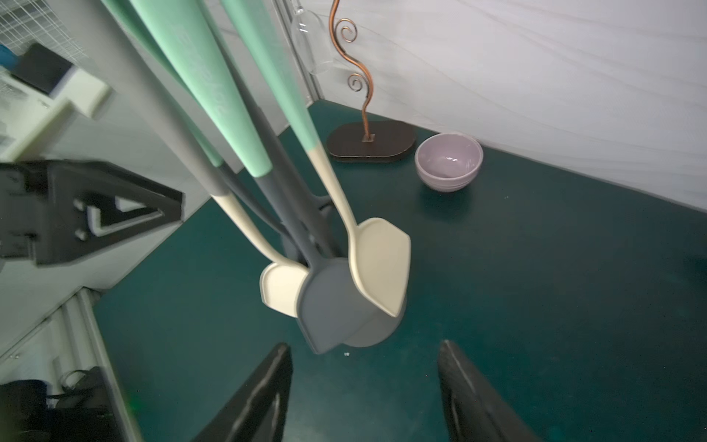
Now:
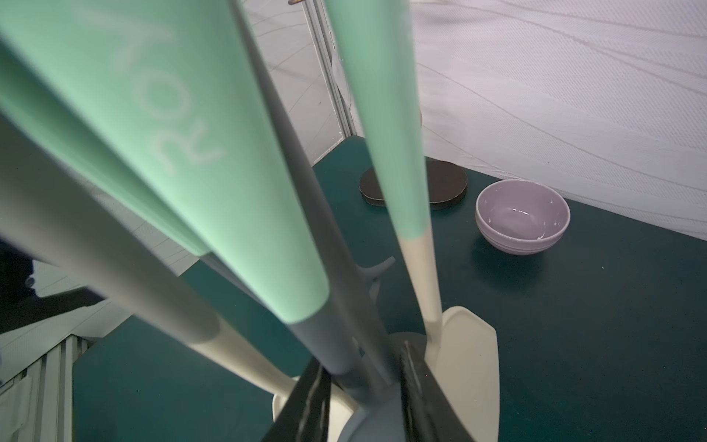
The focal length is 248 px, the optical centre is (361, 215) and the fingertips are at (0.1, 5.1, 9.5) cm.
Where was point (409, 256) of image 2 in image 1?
[315, 163]
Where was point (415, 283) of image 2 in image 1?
[324, 180]
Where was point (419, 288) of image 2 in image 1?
[327, 186]
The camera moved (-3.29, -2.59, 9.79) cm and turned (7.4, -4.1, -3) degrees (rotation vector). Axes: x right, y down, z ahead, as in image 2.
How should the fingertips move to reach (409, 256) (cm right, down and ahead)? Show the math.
Same point in image 1: (315, 163)
Lens distortion: small
Without the rotation = (315, 163) rotated by (-7.4, 4.1, 3) degrees = (336, 194)
Parallax in x = 336 - 409 = -73 px
Pixels from centre = 336 - 361 = -25 px
Depth = (focal length * move right - pixels from centre * move ahead) / parallax = (248 * (-3.29) - (-25) * 9.79) / (-73) = (-815.92 - (-244.75)) / (-73) = -571.17 / (-73) = 7.8 cm
Right of the camera = (x - centre x) * depth / focal length = (409 - 361) * 7.8 / 248 = 1.5 cm
Down from the camera = (y - centre y) * depth / focal length = (256 - 215) * 7.8 / 248 = 1.3 cm
Offset = (right, down, depth) - fingertips = (1.5, 1.3, 7.8) - (0.1, 5.1, 9.5) = (1.4, -3.8, -1.7) cm
If I closed now, would that point be between the fingertips? no
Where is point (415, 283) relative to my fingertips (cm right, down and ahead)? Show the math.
Same point in image 1: (324, 180)
Lens distortion: small, but non-square pixels can throw off triangulation
Depth by eye ~ 9.3 cm
Right of the camera = (x - centre x) * depth / focal length = (415 - 361) * 9.3 / 248 = 2.0 cm
Down from the camera = (y - centre y) * depth / focal length = (283 - 215) * 9.3 / 248 = 2.6 cm
Offset = (right, down, depth) - fingertips = (2.0, 2.6, 9.3) - (0.1, 5.1, 9.5) = (1.9, -2.5, -0.2) cm
If I closed now, would that point be between the fingertips? no
